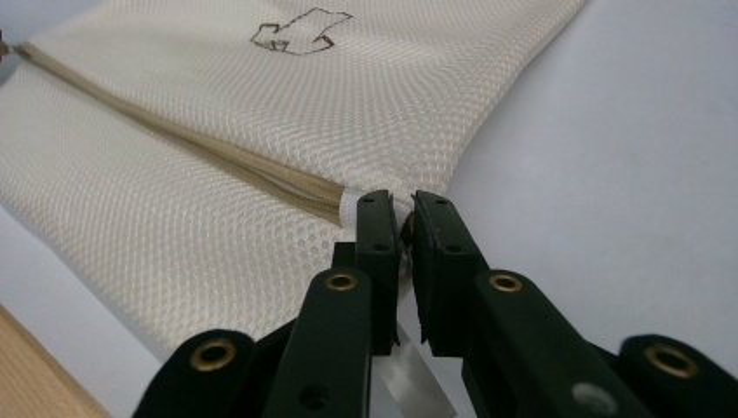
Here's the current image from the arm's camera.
Input: Let me know the depth of the point at (166, 21). Use cm.
Output: Roughly 26.9 centimeters from the viewpoint.
Input: Which of the point at (423, 61) and the point at (563, 150) is at the greater distance from the camera?
Output: The farther one is the point at (423, 61).
Input: If I'm looking through this camera, how far away is the point at (670, 110)? Use cm.
Output: Maybe 18.3 centimeters.
Input: More than 40 centimeters between the camera and the point at (25, 202)? Yes or no?
Output: No.
Input: How far is the point at (556, 114) from me, looking through this camera? Use cm.
Output: It's 18.9 centimeters away.
Input: What is the distance between the camera and the point at (23, 33)? Use cm.
Output: The depth is 30.0 centimeters.
Input: Quick check: how far is the point at (25, 202) from the point at (563, 150)? Use cm.
Output: Estimated: 25.6 centimeters.
Input: Could you work out the distance between the point at (166, 21) and the point at (670, 110)? Use cm.
Output: Approximately 31.7 centimeters.
